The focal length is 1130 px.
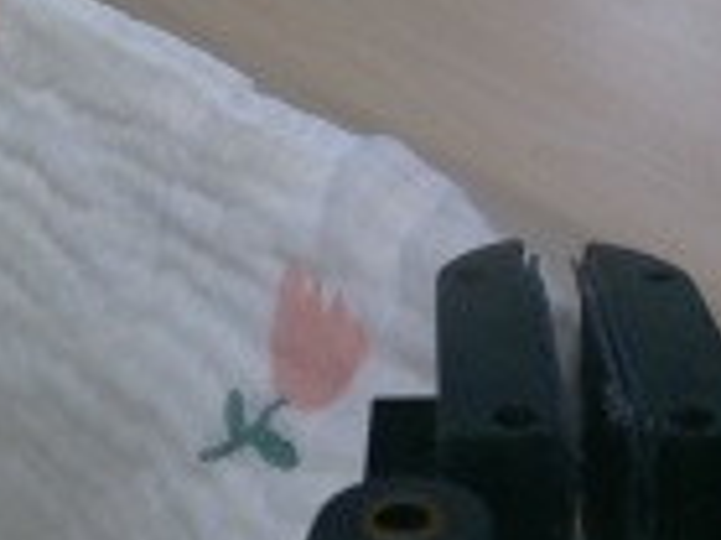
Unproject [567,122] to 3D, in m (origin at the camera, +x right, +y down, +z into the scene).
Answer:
(0.059, -0.041, 0.314)

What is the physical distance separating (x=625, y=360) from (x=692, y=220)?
20.7cm

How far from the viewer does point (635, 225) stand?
0.283 m

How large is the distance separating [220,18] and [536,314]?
30.3 centimetres

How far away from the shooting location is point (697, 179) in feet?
0.950

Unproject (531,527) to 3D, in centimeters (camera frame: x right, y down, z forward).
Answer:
(1.2, 1.7, 7.6)

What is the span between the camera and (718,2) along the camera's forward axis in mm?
334

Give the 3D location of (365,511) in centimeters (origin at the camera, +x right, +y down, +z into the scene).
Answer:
(0.1, 1.5, 7.1)

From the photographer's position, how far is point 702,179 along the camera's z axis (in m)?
0.289

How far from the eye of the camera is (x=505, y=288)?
0.098 metres

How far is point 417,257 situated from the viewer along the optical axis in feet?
0.439

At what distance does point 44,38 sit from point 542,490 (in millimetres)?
140

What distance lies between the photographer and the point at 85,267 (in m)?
0.179

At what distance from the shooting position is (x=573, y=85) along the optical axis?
0.323 m

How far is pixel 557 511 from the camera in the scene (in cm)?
7.6
